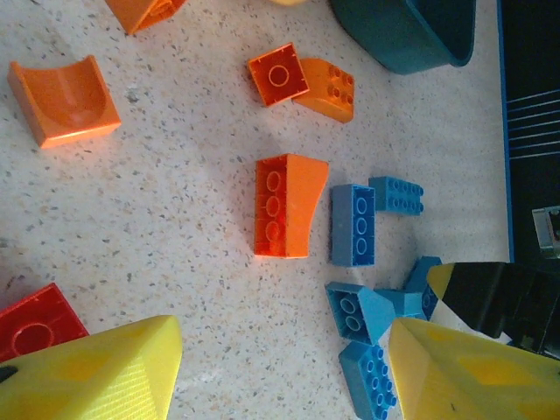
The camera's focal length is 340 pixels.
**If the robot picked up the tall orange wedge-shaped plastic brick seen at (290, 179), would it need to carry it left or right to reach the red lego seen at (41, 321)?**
left

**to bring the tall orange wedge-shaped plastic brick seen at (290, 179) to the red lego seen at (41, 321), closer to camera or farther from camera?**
closer

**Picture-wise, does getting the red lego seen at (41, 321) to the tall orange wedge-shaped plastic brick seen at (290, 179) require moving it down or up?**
up

